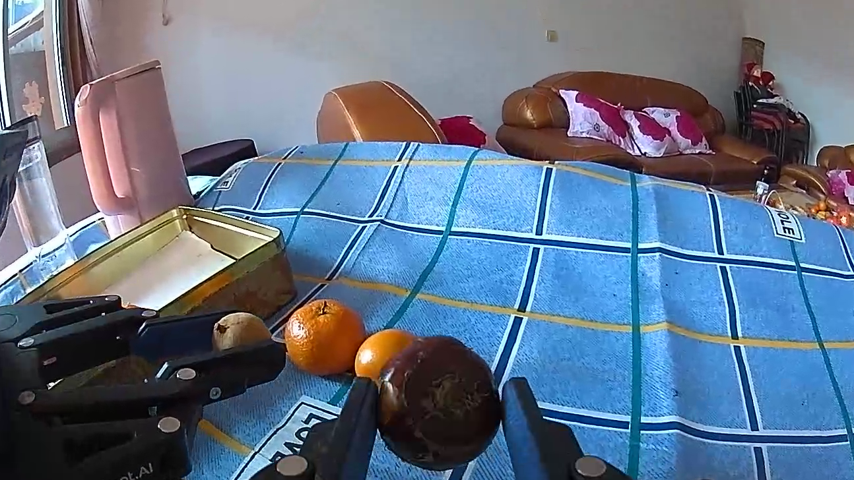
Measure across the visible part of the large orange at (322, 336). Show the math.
Actual span ≈ 4.3 cm
Edges: (306, 371), (339, 302)
Span in the image = √((339 - 306)² + (371 - 302)²) = 76 px
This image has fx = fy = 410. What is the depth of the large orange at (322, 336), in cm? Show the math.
Depth = focal length × actual span / span in the image = 410 × 4.3 / 76 = 23.2 cm
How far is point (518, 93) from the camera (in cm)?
242.3
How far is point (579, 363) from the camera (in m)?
0.22
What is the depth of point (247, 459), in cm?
17.0
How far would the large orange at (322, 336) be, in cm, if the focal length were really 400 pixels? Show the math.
Depth = focal length × actual span / span in the image = 400 × 4.3 / 76 = 22.6 cm
